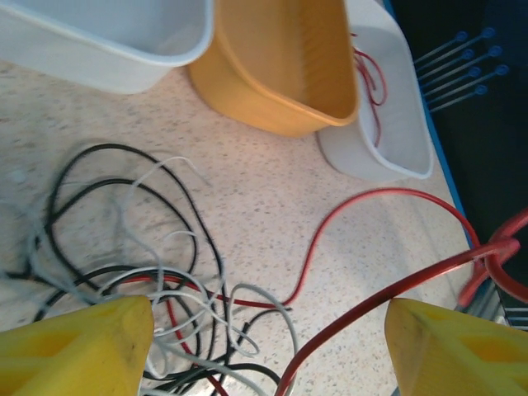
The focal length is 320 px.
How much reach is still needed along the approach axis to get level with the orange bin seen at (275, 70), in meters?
0.298m

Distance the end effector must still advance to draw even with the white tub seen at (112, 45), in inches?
4.2in

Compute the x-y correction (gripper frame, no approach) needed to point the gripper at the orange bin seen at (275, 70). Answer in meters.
Right: 0.006m, up: 0.038m

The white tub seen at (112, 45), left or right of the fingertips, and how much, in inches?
Left: 3.1in

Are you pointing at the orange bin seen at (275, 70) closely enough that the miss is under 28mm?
No

